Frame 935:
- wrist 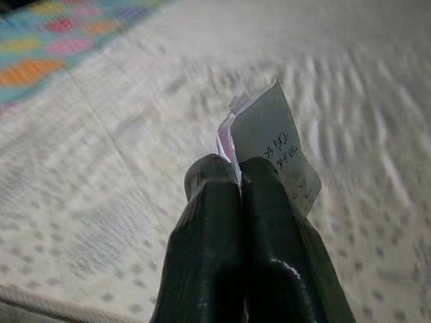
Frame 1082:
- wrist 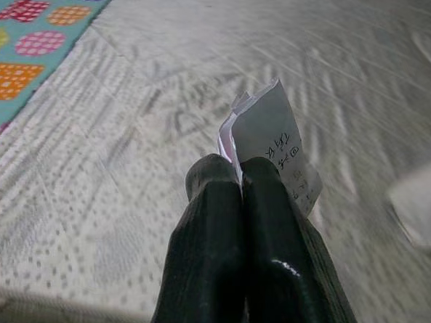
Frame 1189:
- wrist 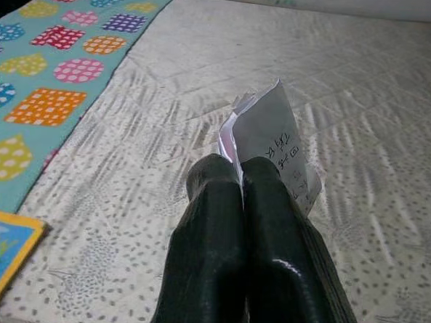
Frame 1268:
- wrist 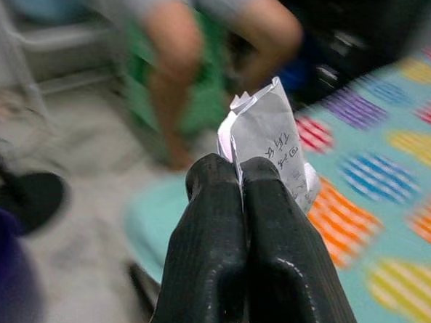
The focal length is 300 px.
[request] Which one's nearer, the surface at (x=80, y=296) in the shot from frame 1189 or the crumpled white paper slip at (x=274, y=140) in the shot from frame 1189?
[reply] crumpled white paper slip at (x=274, y=140) in the shot from frame 1189
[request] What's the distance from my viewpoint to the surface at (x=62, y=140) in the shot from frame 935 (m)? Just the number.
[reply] 0.422
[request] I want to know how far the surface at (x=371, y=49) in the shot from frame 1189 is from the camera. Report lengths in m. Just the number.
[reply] 1.004
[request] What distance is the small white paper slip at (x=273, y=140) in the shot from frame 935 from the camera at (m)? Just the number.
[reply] 0.118
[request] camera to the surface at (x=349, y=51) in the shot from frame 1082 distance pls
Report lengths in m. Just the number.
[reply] 0.751
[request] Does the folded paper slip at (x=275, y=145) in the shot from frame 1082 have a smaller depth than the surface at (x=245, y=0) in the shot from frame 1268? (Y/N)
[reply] Y
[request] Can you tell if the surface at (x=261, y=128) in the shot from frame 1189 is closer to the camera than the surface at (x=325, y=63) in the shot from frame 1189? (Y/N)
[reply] Y
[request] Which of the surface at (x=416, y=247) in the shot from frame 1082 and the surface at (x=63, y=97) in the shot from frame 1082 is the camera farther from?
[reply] surface at (x=63, y=97) in the shot from frame 1082
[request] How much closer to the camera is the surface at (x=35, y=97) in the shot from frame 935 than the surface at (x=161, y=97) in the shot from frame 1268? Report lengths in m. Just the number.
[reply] 0.330
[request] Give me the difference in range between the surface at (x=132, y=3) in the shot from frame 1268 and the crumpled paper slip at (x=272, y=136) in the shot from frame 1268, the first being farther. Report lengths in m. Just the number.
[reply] 0.725
